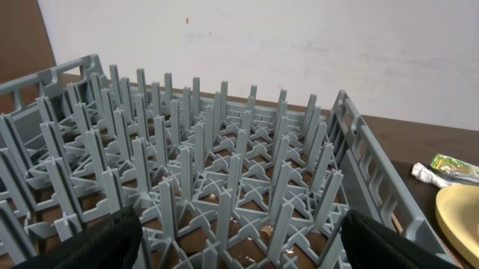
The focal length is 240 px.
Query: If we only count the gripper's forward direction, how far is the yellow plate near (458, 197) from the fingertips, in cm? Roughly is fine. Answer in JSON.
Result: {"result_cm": 20}
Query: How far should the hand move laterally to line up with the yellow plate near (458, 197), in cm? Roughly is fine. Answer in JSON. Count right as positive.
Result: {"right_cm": 32}
